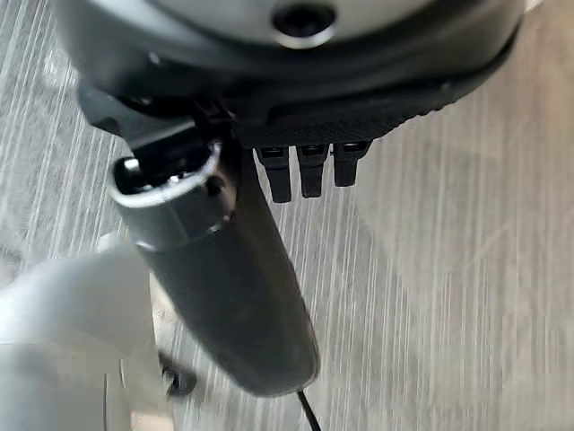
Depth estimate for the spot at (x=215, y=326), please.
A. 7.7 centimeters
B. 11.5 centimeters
A
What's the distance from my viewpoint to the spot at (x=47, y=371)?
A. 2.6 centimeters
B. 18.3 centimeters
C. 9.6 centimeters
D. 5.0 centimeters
C
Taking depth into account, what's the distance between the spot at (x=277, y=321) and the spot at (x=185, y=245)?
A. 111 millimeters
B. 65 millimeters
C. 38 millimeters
C
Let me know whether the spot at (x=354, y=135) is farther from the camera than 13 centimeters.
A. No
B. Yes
A
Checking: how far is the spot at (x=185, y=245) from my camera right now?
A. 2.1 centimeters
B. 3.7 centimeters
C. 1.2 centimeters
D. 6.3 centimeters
D
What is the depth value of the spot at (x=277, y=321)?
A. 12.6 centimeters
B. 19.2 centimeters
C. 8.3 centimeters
C
